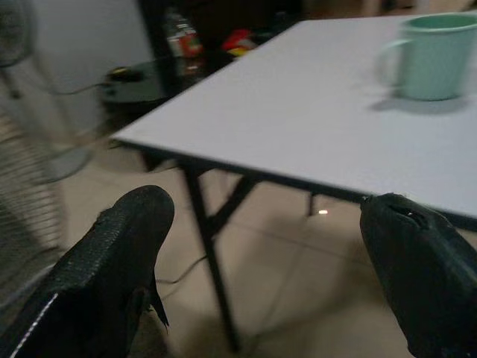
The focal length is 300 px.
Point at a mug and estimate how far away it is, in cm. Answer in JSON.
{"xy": [434, 46], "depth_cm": 34.1}
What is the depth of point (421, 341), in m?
0.070
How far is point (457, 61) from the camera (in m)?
0.349
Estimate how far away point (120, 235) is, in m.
0.068
